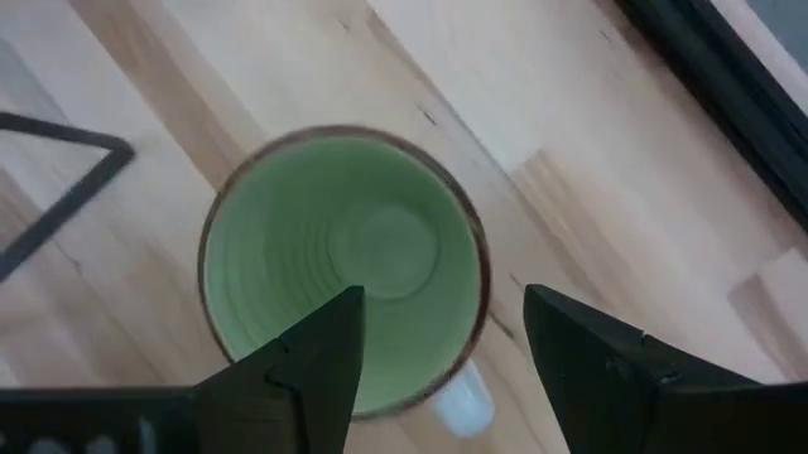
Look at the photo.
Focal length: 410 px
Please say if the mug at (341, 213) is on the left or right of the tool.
left
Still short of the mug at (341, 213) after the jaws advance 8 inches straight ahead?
nope
